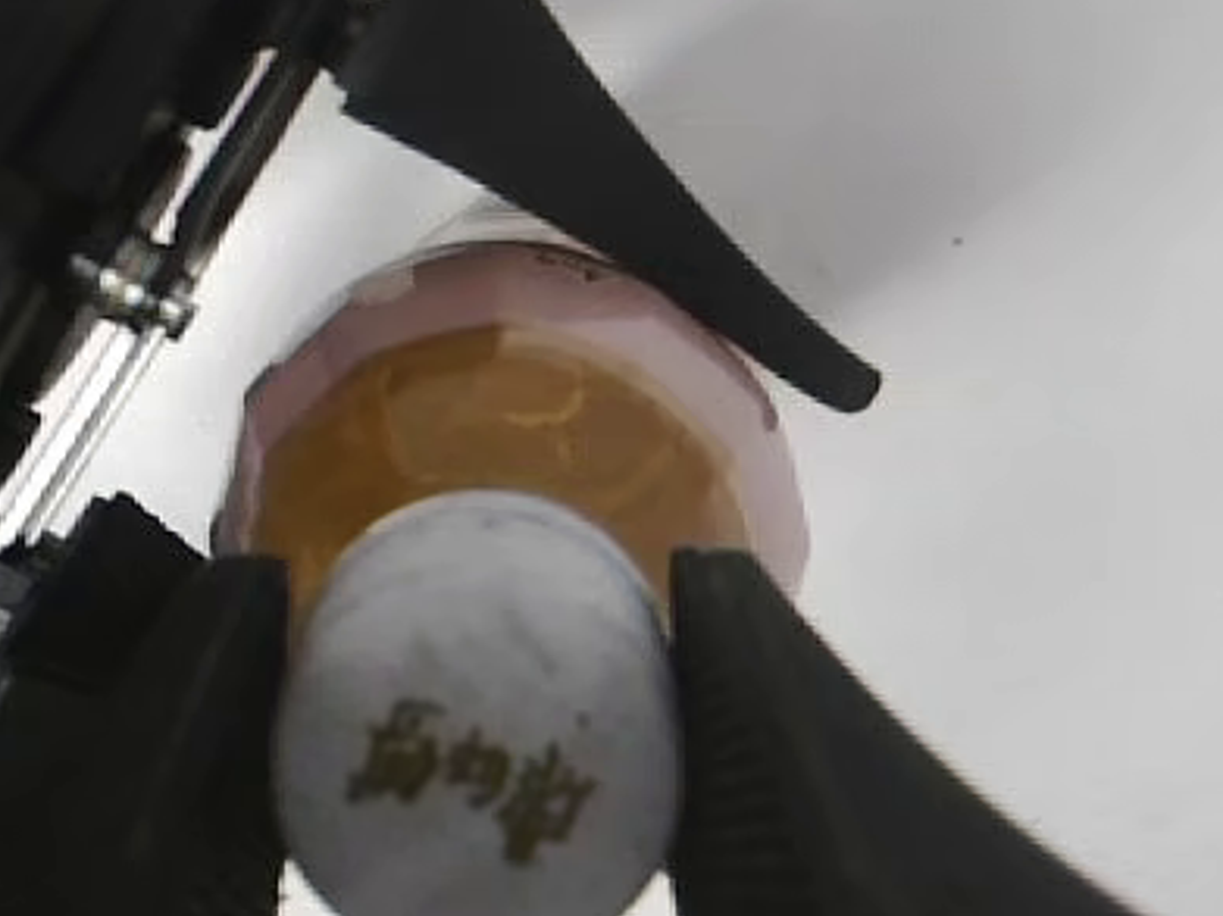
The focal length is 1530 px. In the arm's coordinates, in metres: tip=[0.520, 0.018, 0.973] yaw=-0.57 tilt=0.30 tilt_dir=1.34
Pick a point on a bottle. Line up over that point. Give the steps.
Bottle: pixel (480, 458)
Where the gripper would land: (484, 674)
Gap right in the image ~ -0.003 m
Gap up in the image ~ 0.011 m
Image right, in the arm's axes = (cos(yaw), sin(yaw)) = (cos(-0.57), sin(-0.57)) = (0.842, -0.540)
Image up, in the arm's axes = (-sin(yaw), cos(yaw)) = (0.540, 0.842)
Move = gap right * image right + gap up * image up = -0.003 * (0.842, -0.540) + 0.011 * (0.540, 0.842) = (0.003, 0.011) m
New position = tip + move = (0.520, 0.018) + (0.003, 0.011) = (0.523, 0.029) m
Distance to move = sqrt(0.003**2 + 0.011**2) = 0.011 m
Lined up before moving (within 0.02 m)? 0.011 < 0.02, so yes
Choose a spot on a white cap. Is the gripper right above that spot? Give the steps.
White cap: pixel (480, 720)
Where the gripper would land: (484, 674)
Gap right in the image ~ 0.001 m
Gap up in the image ~ 0.002 m
Image right, in the arm's axes = (cos(yaw), sin(yaw)) = (cos(-0.57), sin(-0.57)) = (0.842, -0.540)
Image up, in the arm's axes = (-sin(yaw), cos(yaw)) = (0.540, 0.842)
Move = gap right * image right + gap up * image up = 0.001 * (0.842, -0.540) + 0.002 * (0.540, 0.842) = (0.002, 0.001) m
New position = tip + move = (0.520, 0.018) + (0.002, 0.001) = (0.522, 0.019) m
Distance to move = sqrt(0.002**2 + 0.001**2) = 0.002 m
Lined up (within 0.02 m)? 0.002 < 0.02, so yes
